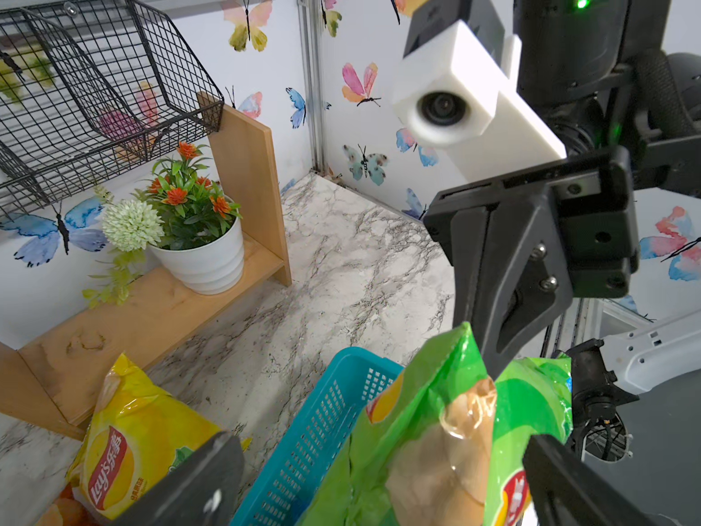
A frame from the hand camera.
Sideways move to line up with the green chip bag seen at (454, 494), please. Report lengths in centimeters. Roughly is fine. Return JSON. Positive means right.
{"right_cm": 2}
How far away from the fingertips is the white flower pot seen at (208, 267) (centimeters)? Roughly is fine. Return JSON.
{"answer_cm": 43}
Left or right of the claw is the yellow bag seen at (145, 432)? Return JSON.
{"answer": "left"}
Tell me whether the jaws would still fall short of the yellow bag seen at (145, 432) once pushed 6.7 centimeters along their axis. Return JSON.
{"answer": true}
